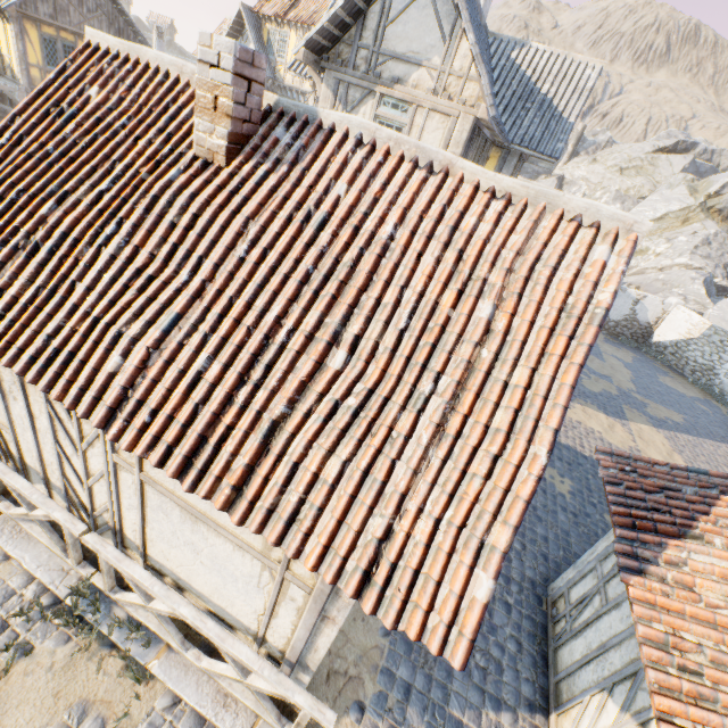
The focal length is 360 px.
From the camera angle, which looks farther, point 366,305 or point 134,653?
point 134,653

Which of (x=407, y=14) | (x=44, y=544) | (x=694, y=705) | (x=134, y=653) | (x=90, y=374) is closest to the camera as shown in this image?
(x=694, y=705)

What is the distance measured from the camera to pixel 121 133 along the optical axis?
15.4 feet

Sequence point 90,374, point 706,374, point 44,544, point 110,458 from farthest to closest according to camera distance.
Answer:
point 706,374
point 44,544
point 110,458
point 90,374

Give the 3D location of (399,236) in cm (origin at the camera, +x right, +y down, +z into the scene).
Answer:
(38, -137, 391)

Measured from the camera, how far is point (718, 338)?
19.5 meters

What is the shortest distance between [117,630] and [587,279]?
22.3ft

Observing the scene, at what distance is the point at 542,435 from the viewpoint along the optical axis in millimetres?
3164

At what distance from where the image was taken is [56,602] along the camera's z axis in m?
4.66

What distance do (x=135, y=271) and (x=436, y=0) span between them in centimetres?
895

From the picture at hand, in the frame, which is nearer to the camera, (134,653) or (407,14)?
(134,653)

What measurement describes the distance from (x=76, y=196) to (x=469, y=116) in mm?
8040

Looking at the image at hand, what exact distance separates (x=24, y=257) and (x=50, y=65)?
23.4 m

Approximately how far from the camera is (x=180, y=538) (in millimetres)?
4043

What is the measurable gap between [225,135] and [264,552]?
14.8 feet

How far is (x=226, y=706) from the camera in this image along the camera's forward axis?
169 inches

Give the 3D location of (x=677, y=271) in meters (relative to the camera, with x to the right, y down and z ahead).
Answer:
(23.33, -6.90, 27.09)

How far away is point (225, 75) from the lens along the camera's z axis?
12.8 feet

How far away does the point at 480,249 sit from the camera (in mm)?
3730

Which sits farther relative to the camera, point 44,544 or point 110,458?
point 44,544

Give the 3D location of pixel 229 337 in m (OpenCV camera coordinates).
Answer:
(-1.36, -0.27, 3.68)

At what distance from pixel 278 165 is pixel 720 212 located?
46.7 metres

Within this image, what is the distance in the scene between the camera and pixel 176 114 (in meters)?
4.71
